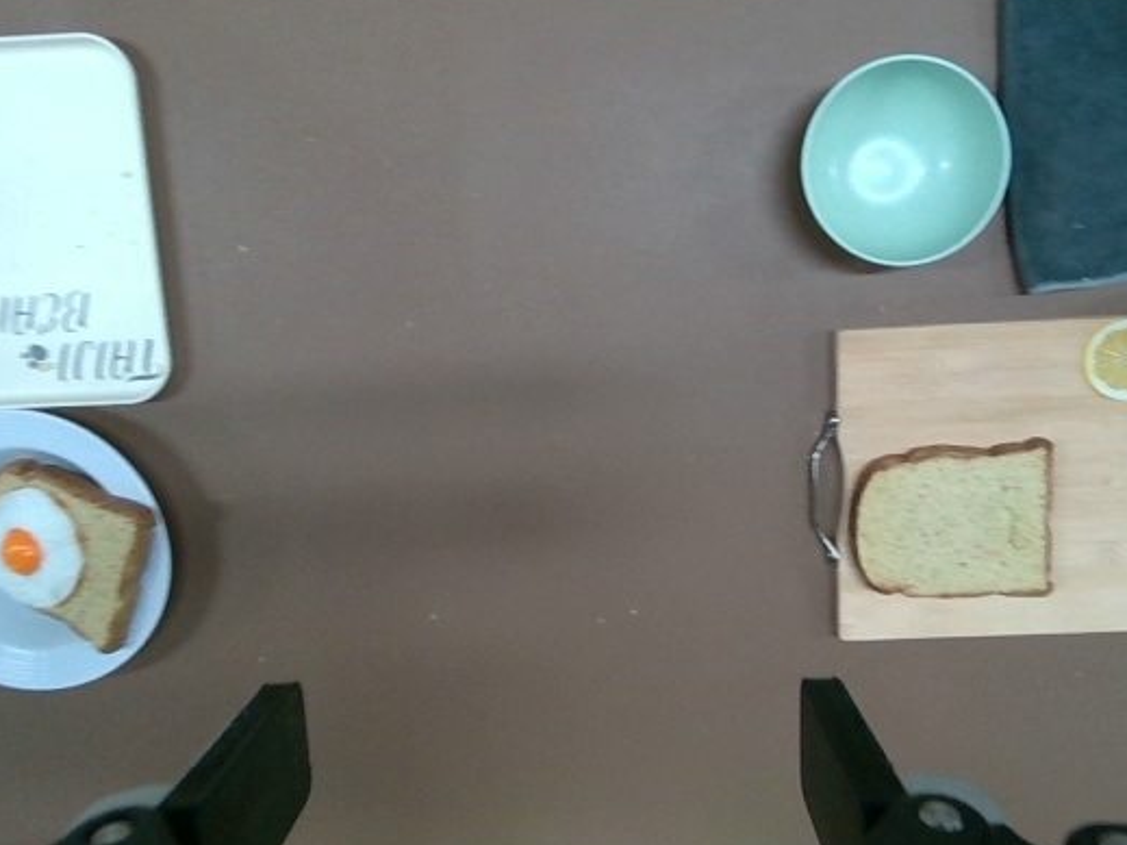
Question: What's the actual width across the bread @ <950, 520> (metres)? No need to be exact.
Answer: Around 0.14 metres, I'd say.

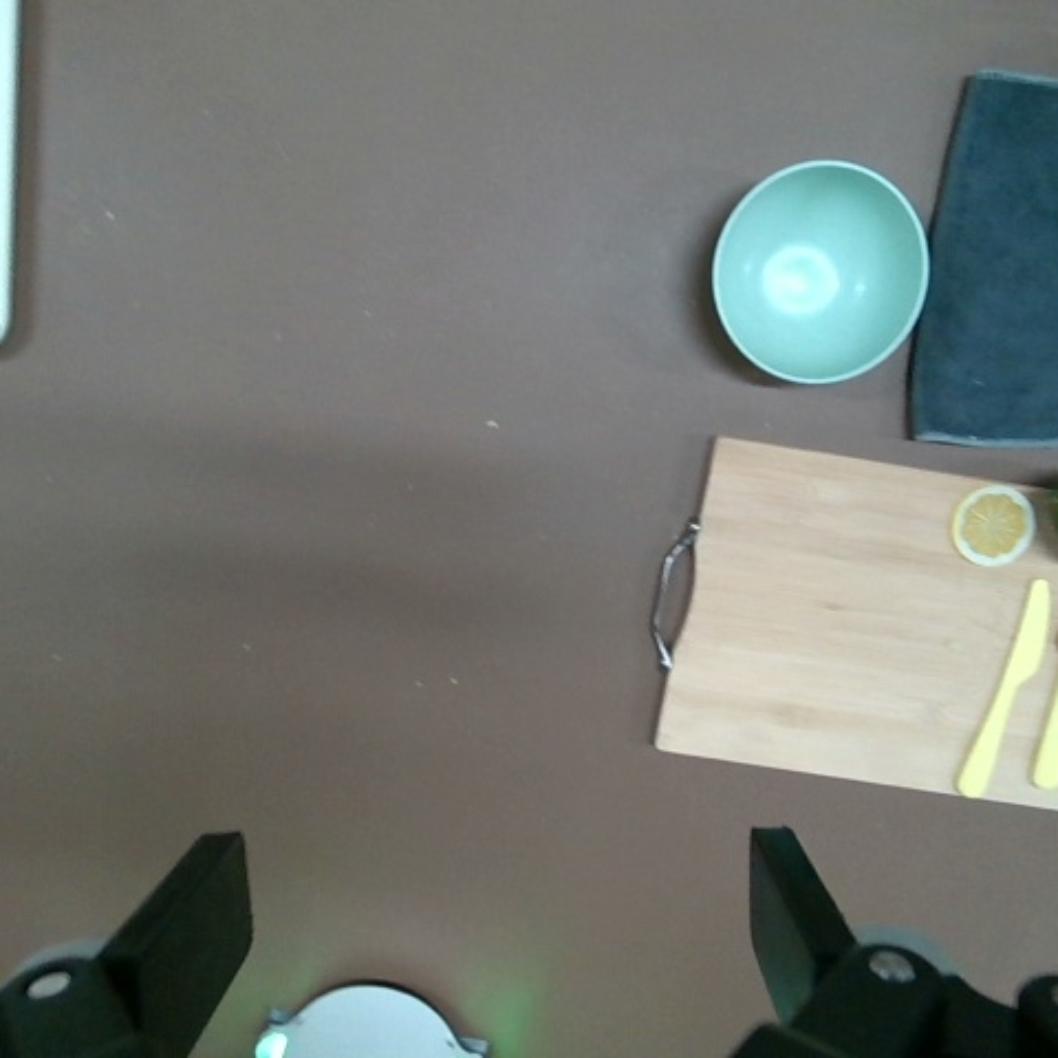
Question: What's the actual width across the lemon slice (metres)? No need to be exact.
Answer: Around 0.06 metres, I'd say.

